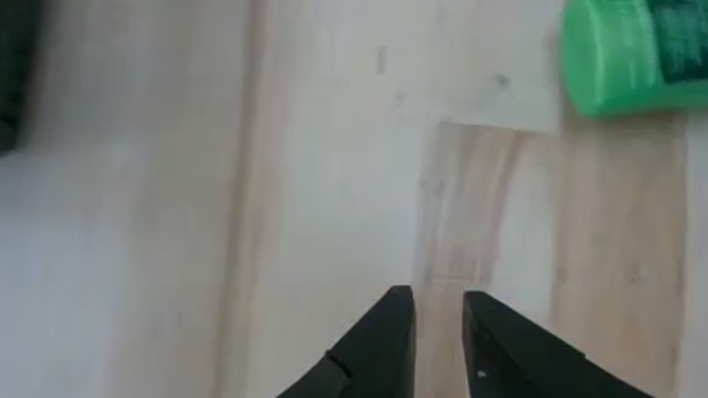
Along the camera's viewing axis, the point at x=339, y=382 is 6.6 centimeters out.
The straight-line distance between the point at x=524, y=100 and the point at x=339, y=382 is 13.0 centimeters.
In this image, the depth of the point at x=435, y=249 is roughly 16.4 centimeters.
